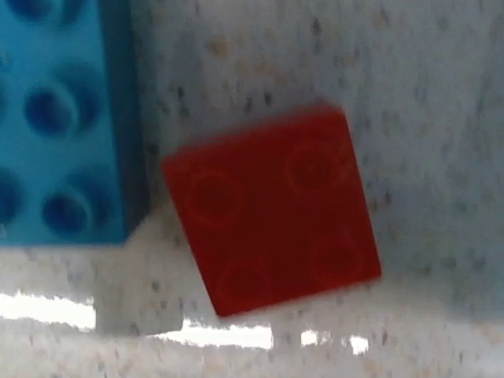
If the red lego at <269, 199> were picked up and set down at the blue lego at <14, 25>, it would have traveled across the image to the left.
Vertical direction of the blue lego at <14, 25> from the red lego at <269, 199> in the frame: up
